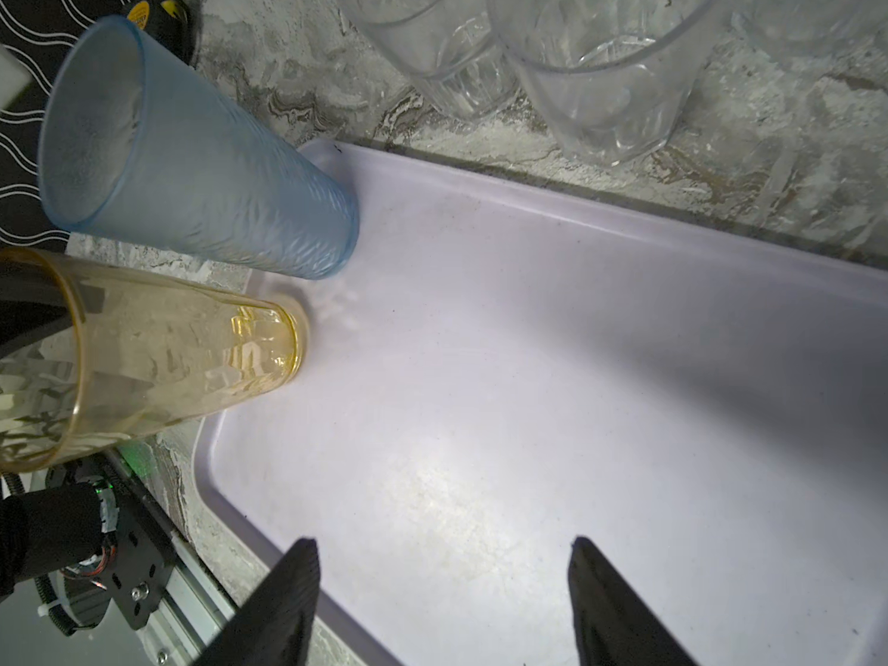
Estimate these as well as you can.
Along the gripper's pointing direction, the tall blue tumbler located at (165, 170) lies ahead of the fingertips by 107 millimetres.
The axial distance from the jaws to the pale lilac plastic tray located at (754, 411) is 81 millimetres.
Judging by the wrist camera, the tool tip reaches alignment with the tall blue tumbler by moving up.
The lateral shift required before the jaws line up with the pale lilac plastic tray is 134 millimetres to the right.
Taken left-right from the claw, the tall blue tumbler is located 113 millimetres to the left.
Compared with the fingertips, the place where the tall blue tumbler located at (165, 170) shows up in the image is higher.
